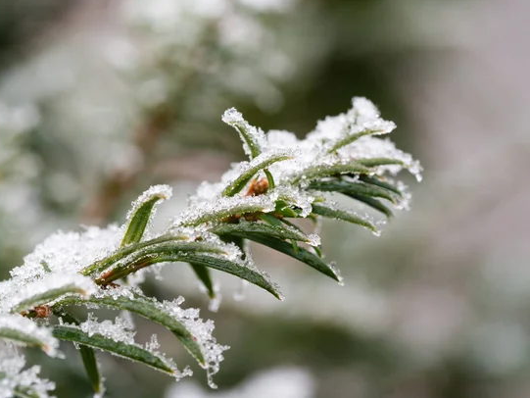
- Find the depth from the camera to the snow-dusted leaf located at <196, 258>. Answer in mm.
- About 125 mm.
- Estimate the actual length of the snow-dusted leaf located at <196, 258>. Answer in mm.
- About 21 mm.
